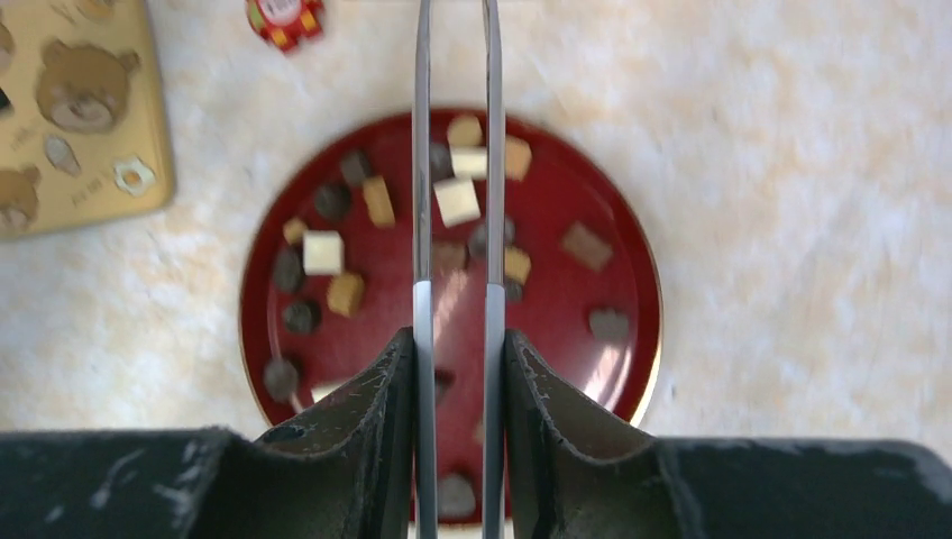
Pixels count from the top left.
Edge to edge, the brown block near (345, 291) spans 1.0 inches.
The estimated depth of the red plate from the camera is 14.1 inches.
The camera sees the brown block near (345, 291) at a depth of 13.6 inches.
